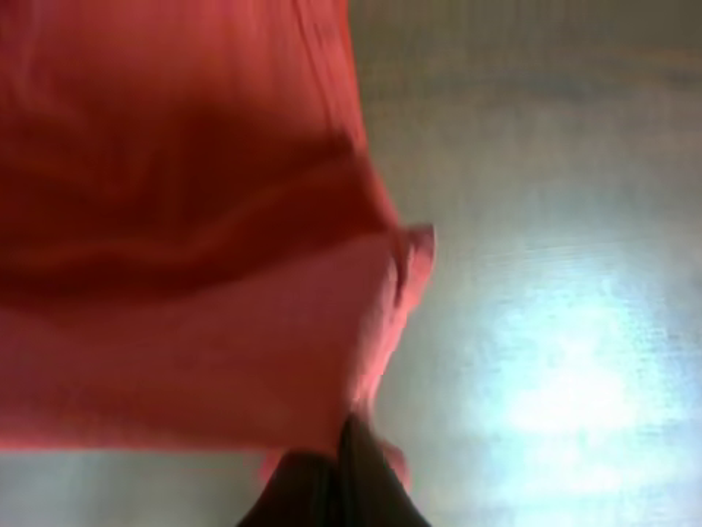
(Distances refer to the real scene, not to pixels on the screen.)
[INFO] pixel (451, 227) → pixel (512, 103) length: 6.7 cm
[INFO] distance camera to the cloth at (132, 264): 25.1 cm
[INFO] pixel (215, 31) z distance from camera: 21.7 cm
